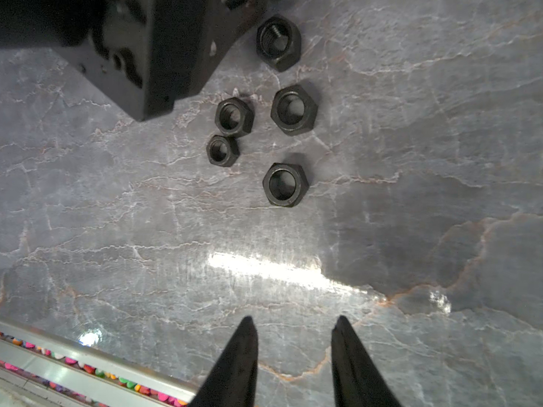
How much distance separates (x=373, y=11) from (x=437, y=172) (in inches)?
3.49

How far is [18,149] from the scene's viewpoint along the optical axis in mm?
242

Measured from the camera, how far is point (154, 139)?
0.187 metres

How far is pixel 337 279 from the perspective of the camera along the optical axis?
14.9 centimetres

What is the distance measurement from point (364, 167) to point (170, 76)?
104mm

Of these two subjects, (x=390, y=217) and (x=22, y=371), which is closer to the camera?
(x=390, y=217)

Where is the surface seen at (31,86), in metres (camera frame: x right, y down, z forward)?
(-0.206, -0.095, 0.228)

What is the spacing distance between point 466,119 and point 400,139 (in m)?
0.032

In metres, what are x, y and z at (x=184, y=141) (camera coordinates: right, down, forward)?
(-0.060, -0.041, 0.178)

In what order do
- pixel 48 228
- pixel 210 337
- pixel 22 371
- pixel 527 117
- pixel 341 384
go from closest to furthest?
pixel 341 384 < pixel 527 117 < pixel 210 337 < pixel 48 228 < pixel 22 371

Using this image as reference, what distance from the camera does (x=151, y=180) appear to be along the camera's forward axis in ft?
0.628

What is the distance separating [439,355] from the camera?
0.133m

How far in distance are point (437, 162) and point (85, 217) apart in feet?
0.854

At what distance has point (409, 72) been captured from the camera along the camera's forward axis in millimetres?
124

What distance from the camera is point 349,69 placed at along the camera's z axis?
0.442 feet

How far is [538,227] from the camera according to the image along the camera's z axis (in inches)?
4.39

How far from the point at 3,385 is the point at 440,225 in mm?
419

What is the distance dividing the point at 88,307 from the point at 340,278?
0.707ft

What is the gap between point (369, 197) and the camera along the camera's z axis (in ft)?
0.452

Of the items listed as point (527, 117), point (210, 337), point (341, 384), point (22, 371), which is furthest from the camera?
point (22, 371)

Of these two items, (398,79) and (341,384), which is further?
(398,79)

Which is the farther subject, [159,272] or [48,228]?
[48,228]

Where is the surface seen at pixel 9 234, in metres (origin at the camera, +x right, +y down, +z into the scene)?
(-0.248, 0.027, 0.258)
